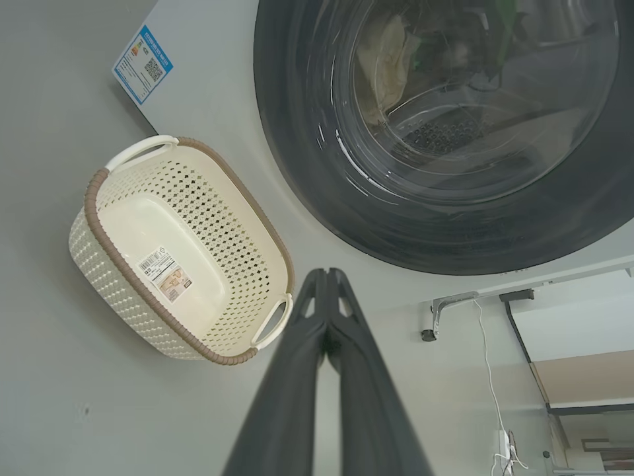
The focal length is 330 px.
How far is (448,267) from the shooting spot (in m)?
0.449

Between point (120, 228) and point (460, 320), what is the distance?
186.3 centimetres

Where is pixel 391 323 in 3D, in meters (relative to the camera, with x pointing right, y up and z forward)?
(0.257, -0.297, 1.115)

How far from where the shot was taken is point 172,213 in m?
0.549

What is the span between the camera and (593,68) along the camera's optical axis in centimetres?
31.3

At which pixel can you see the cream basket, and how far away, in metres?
[121, 291], 0.364 metres

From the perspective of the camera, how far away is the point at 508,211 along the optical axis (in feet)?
1.322

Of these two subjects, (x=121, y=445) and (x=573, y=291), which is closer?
(x=121, y=445)

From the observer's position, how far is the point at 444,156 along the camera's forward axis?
1.466 ft

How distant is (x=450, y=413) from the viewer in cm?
130.6

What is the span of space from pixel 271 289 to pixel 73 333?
270 mm

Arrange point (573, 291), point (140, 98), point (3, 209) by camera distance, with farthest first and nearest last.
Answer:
point (573, 291) > point (140, 98) > point (3, 209)

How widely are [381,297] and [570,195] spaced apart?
31.9 centimetres

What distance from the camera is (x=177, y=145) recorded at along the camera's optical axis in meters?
0.441

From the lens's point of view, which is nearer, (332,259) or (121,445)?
(121,445)

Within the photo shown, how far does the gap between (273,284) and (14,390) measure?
1.103 ft

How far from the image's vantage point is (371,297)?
1.930ft

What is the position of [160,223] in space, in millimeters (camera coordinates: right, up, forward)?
(-257, 24, 534)
